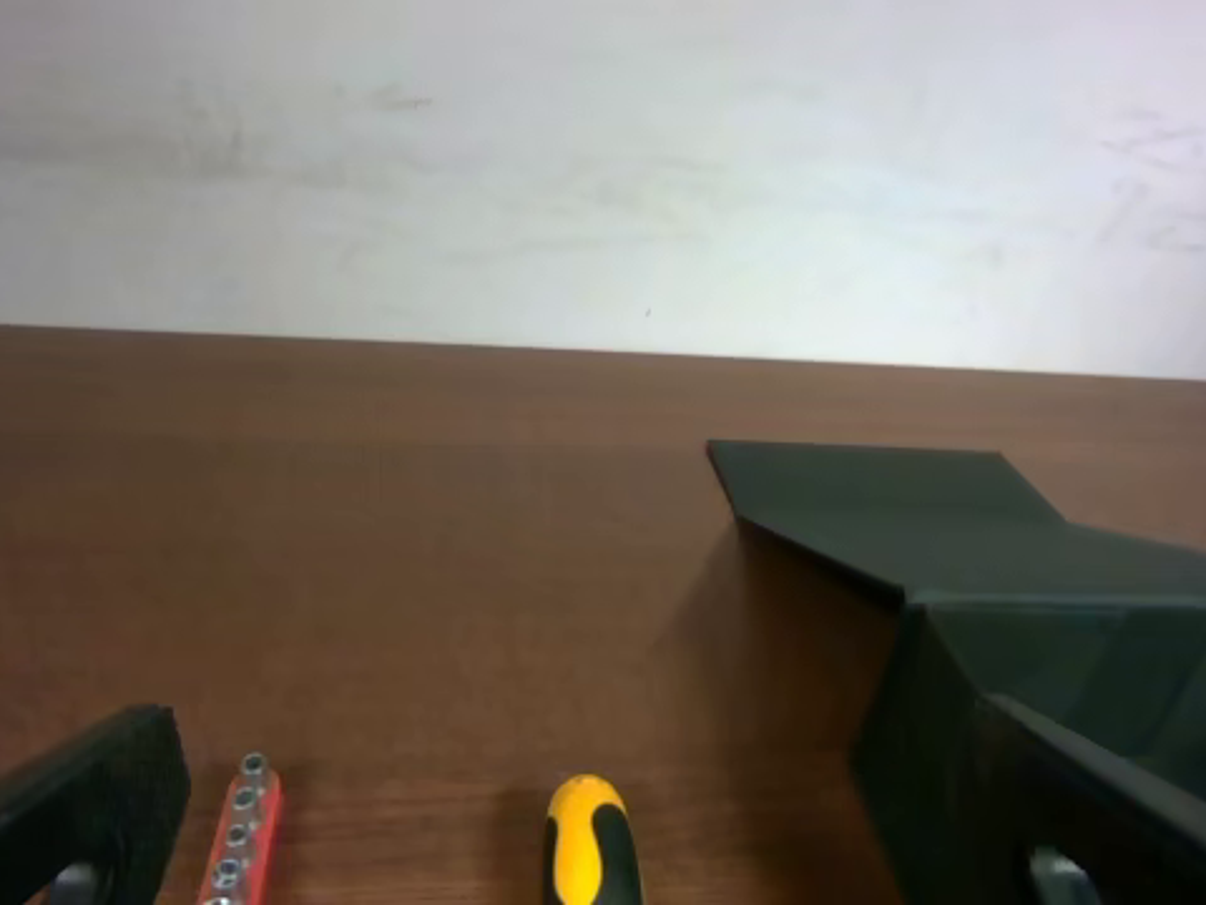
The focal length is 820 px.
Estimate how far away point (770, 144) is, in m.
0.58
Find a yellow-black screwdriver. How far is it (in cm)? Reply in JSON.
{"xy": [591, 858], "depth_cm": 23.5}
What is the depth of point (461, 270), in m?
0.60
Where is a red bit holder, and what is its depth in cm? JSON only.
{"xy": [247, 833], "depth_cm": 24.8}
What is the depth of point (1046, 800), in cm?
7.8
